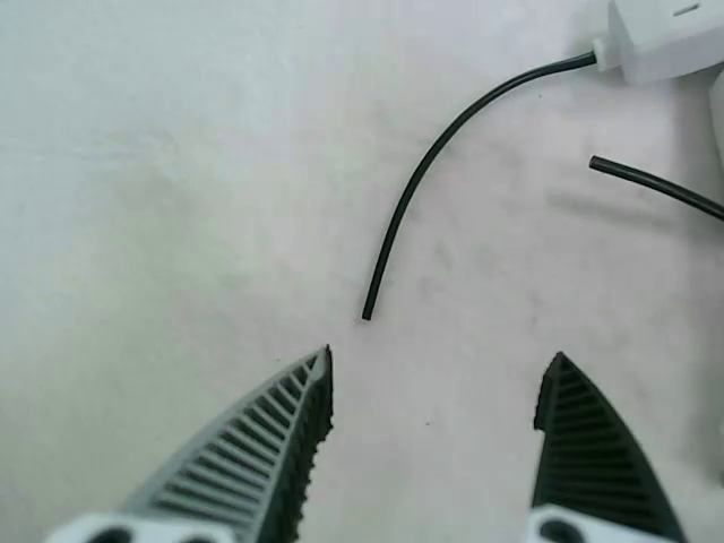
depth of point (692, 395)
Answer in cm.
15.5 cm.
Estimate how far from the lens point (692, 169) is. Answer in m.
Somewhere near 0.168 m.
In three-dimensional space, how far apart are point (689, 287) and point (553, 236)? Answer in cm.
Around 4.3 cm.
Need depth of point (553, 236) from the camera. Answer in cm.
It's 17.3 cm away.
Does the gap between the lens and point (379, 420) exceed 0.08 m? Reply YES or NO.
YES
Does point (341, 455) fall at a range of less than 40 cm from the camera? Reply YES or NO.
YES
